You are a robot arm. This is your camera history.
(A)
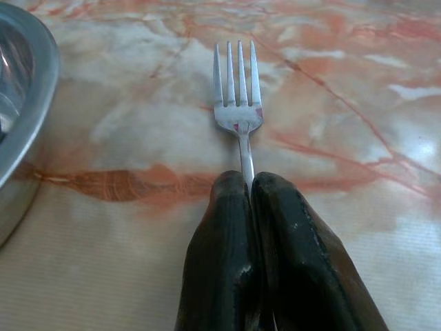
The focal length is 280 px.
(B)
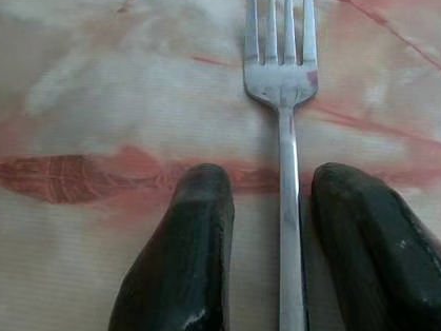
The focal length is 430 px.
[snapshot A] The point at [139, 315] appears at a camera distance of 8.6 centimeters.
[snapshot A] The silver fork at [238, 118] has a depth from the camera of 13.5 centimeters.
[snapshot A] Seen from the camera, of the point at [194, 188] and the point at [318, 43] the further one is the point at [318, 43].
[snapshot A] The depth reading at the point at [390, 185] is 11.7 centimeters.
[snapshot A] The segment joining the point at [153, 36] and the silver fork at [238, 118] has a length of 10.3 centimeters.
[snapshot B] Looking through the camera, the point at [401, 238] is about 6.4 centimeters away.
